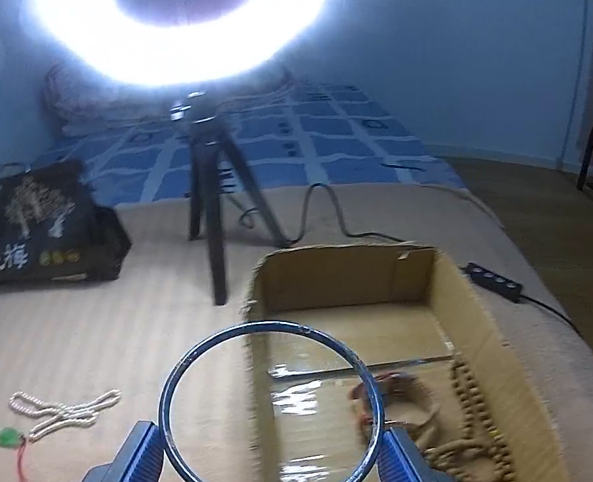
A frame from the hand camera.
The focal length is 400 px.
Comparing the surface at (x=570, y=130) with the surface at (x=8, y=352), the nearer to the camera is the surface at (x=8, y=352).
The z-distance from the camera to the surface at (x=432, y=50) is 1.51 meters.
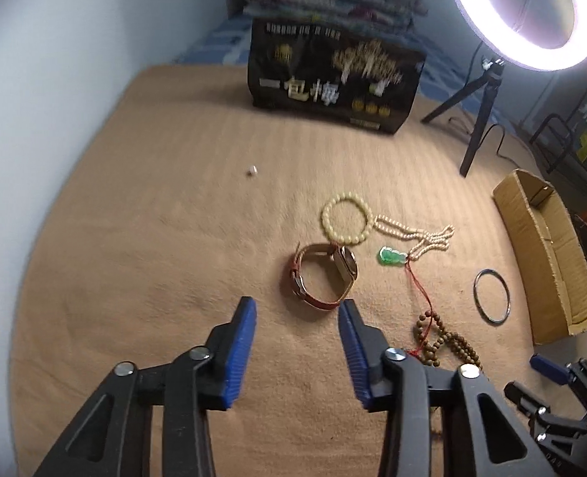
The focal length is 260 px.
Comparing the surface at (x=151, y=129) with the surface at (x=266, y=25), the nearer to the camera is the surface at (x=266, y=25).
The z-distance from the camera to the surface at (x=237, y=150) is 0.30 meters.
